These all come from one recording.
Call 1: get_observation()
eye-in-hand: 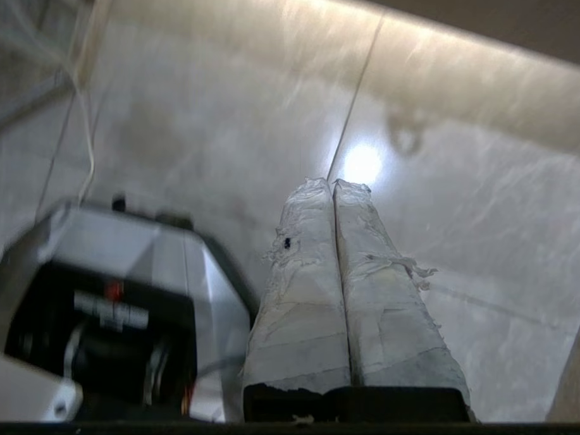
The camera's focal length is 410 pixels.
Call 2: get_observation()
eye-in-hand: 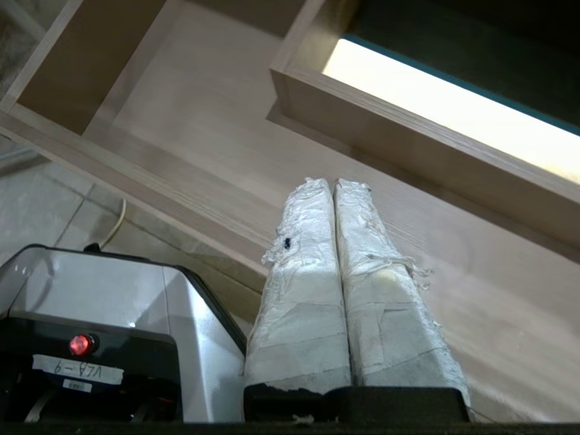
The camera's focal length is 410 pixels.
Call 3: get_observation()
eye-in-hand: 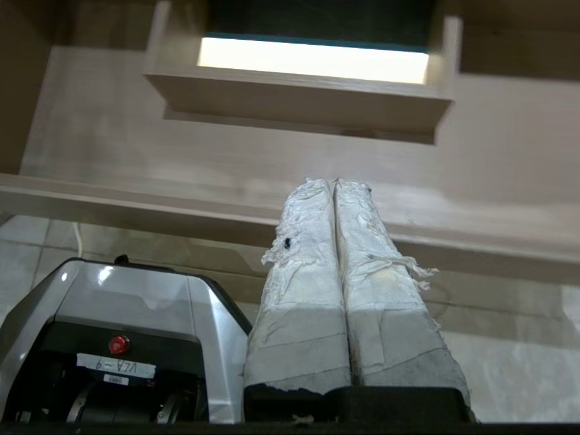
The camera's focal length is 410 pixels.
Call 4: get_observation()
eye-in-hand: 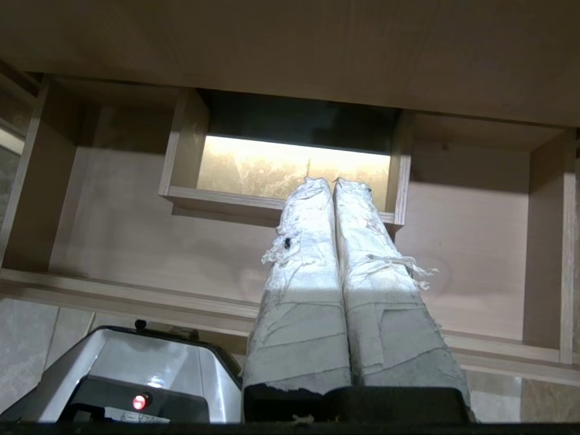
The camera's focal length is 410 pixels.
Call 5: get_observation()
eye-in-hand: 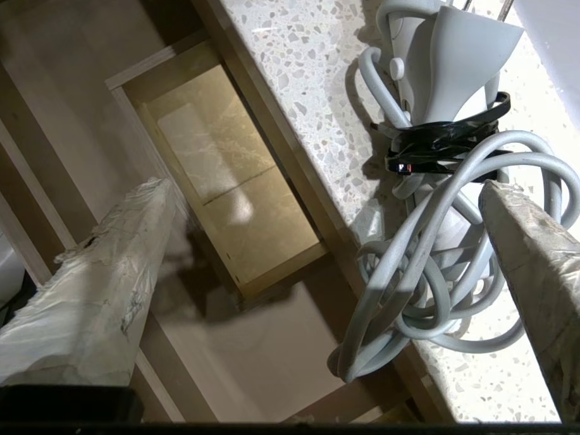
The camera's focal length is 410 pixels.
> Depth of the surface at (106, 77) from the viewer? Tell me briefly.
Looks like 70.2 centimetres.
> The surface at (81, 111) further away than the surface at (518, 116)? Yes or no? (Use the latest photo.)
yes
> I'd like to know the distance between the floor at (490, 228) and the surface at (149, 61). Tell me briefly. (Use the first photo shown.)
Somewhere around 74.6 centimetres.
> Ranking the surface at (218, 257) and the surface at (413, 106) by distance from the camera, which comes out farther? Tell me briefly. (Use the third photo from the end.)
The farther one is the surface at (218, 257).
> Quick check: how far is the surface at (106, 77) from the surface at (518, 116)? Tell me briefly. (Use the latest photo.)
It's about 68.2 centimetres.
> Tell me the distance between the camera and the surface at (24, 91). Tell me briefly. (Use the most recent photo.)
Estimated at 69.8 centimetres.
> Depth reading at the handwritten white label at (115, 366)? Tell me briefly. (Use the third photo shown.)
I'd estimate 60.5 centimetres.
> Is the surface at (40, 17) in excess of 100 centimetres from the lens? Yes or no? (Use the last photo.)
no
